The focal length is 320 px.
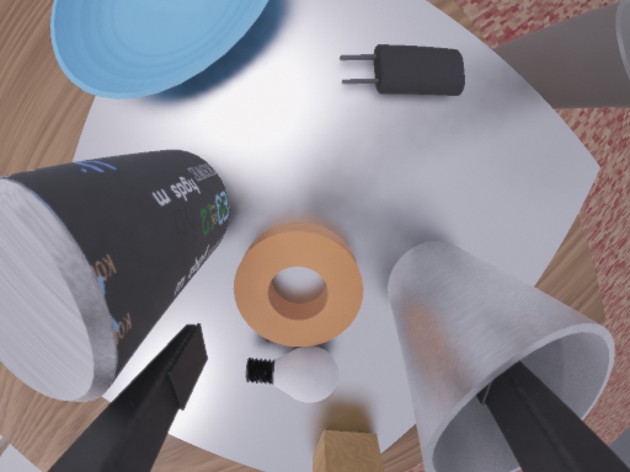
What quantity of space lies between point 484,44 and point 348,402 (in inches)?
10.10

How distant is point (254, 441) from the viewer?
228 millimetres

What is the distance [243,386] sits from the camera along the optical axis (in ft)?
0.68

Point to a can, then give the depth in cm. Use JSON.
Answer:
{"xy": [99, 262], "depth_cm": 5.7}

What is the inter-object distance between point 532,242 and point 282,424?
0.751ft

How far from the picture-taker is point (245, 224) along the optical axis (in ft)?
0.57

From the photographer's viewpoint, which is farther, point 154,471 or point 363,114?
point 154,471

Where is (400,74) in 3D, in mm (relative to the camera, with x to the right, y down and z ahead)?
(41, -77, 134)

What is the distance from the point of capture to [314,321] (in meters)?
0.17

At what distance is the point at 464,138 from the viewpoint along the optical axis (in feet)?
0.52

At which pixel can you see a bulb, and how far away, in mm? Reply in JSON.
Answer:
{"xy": [298, 373], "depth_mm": 167}

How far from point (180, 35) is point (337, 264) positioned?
0.495 feet

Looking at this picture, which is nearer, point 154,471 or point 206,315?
point 206,315

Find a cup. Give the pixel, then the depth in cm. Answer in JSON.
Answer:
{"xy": [478, 341], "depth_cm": 8.1}

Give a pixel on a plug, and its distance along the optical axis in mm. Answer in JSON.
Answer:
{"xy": [414, 70], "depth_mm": 133}

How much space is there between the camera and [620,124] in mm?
1014

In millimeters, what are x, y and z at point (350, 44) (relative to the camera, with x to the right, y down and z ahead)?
(18, -100, 145)

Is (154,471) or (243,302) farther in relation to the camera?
(154,471)

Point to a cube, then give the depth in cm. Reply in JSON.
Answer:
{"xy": [347, 452], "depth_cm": 20.2}

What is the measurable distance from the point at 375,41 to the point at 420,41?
0.03m

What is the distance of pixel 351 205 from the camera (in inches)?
6.70

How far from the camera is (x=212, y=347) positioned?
0.647 ft
